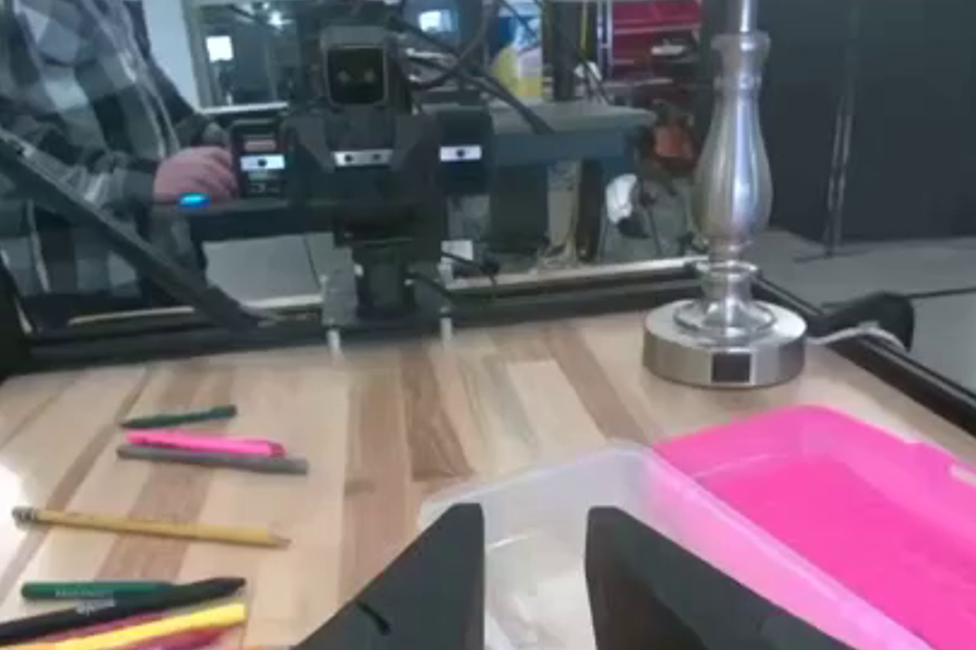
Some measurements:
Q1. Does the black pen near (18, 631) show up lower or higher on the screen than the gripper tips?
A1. The black pen near (18, 631) is lower in the picture.

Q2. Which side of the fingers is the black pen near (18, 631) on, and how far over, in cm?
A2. 22.6 cm left, roughly.

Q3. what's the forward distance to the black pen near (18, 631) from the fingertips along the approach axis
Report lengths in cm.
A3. That'd be 21.5 cm.

